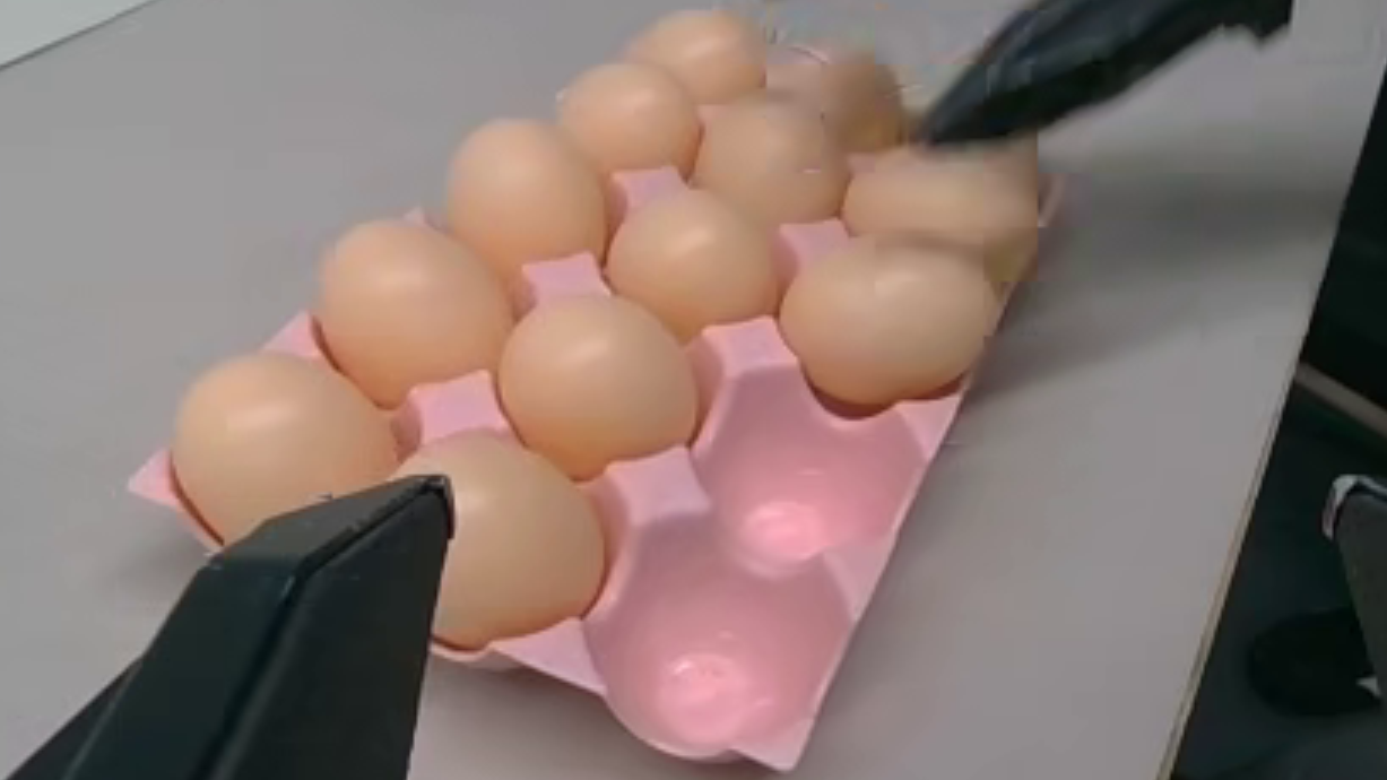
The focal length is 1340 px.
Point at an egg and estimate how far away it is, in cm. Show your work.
Location: (272, 435)
Endpoints: (173, 473), (365, 397)
Size in the image = sqrt((365 - 173)**2 + (473 - 397)**2) = 206 px
Real size ~ 3.7 cm
Depth = focal length * real size / size in the image = 1340 * 3.7 / 206 = 24.1 cm
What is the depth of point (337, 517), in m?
0.087
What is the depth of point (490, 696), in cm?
25.2
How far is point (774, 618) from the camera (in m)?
0.253
